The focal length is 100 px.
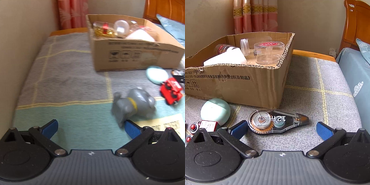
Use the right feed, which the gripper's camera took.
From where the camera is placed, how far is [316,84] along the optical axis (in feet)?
0.728

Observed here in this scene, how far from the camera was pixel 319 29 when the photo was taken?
0.985 metres

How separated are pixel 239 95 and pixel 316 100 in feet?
0.443

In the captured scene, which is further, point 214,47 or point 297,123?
point 214,47

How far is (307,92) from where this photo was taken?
201mm

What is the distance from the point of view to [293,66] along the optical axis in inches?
10.75

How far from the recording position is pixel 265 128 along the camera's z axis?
0.139 meters

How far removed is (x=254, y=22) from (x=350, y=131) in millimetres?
724

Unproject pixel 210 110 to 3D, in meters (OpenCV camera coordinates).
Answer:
(-0.107, 0.026, 0.143)

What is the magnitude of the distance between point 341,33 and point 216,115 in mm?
1348

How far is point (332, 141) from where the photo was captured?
6.4cm

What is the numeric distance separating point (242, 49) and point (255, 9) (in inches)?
19.09

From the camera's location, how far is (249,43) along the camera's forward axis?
0.334 metres

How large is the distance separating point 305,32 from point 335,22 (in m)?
0.383

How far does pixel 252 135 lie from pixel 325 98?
5.78 inches

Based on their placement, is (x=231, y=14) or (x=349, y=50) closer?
(x=231, y=14)

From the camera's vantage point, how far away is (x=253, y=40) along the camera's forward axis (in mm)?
325

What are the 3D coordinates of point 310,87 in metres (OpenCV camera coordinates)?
(0.068, -0.011, 0.214)

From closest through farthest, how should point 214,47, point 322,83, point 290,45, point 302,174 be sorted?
point 302,174 → point 290,45 → point 322,83 → point 214,47

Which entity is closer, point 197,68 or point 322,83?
point 197,68

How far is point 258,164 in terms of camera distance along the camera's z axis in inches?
1.79

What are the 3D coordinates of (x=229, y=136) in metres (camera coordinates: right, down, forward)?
(-0.039, 0.035, 0.074)

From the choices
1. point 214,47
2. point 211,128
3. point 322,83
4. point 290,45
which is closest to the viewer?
point 211,128
